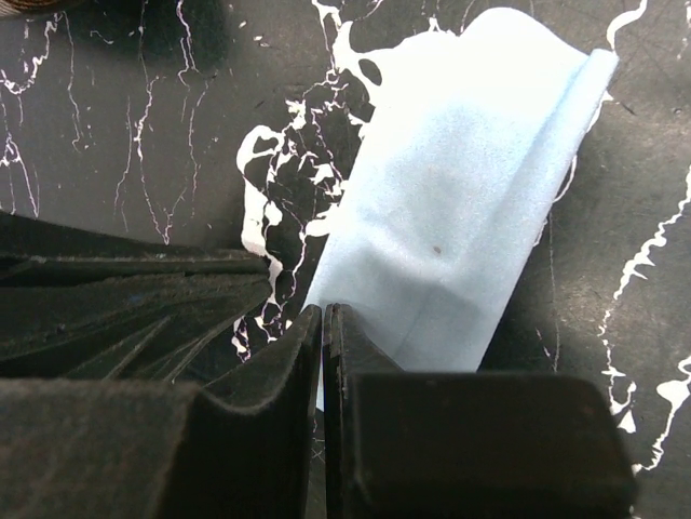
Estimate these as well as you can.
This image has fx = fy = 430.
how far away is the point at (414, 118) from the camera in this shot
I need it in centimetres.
About 12.6 cm

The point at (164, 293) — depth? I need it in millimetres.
About 117 mm

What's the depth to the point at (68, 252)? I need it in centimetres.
About 10.7 cm

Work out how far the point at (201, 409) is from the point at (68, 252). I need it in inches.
About 3.5 in

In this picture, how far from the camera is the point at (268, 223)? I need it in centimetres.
About 15.8 cm

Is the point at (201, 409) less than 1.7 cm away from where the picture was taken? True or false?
False

